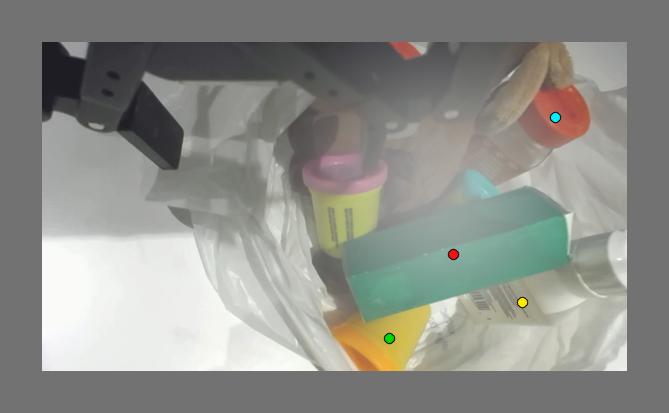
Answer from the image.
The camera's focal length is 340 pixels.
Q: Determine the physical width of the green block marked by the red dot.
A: about 4.7 centimetres
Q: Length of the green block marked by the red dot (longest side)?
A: about 11.4 centimetres
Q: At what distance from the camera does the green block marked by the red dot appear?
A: about 16.9 centimetres
